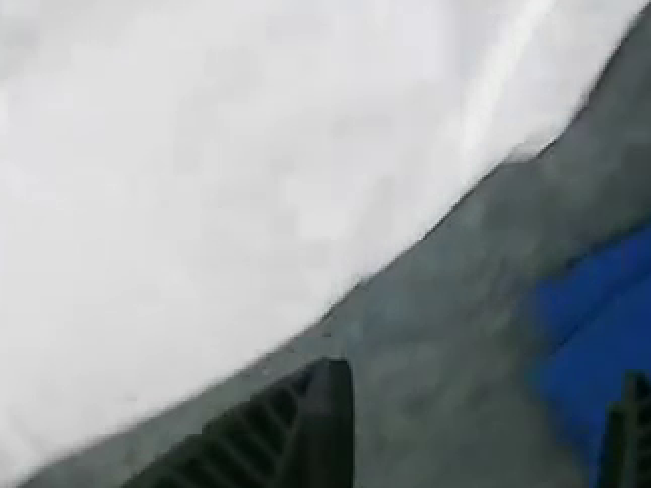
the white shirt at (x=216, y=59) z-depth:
23.4 cm
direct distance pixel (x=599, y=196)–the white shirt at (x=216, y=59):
10.8 cm
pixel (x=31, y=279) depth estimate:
24.9 cm
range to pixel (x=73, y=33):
23.5 cm
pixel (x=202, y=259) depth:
24.9 cm
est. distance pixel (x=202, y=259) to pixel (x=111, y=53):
5.8 cm
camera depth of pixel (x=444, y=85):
23.7 cm
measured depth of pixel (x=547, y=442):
26.6 cm
